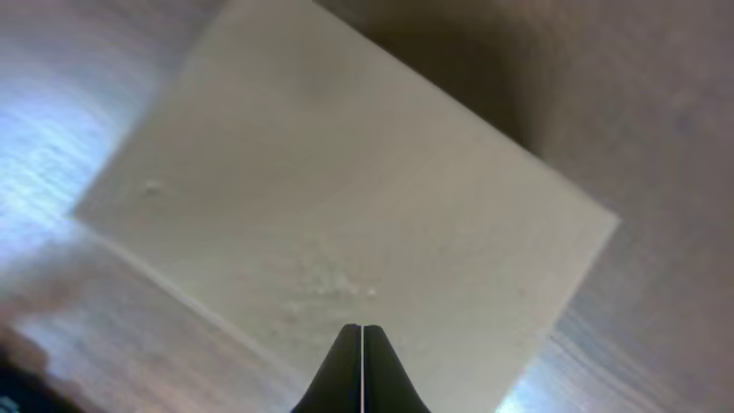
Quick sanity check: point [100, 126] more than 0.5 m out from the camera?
No.
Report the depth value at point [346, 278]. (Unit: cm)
18 cm.
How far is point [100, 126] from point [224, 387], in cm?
24 cm.
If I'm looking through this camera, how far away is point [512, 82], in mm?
251 mm.
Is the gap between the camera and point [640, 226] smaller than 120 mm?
No.
